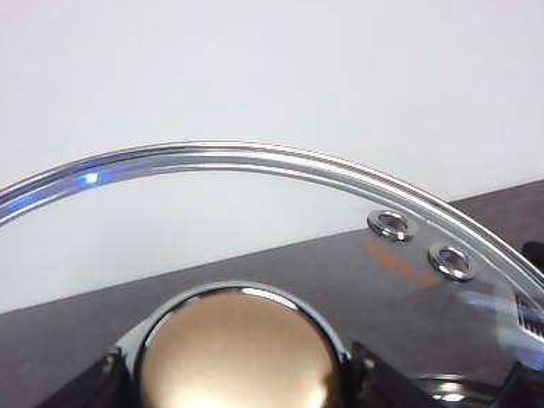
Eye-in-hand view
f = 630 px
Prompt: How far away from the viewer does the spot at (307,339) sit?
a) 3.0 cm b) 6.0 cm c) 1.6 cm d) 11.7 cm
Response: d

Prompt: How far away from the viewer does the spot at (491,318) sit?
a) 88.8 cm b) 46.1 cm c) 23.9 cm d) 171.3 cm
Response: c

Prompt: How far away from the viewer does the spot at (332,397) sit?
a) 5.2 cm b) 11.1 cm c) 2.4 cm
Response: b

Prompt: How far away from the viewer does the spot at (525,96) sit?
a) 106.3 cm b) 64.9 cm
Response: a

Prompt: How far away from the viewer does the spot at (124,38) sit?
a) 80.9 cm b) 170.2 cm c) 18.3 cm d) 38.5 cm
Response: a

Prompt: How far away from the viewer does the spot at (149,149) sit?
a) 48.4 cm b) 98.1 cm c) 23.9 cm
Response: c

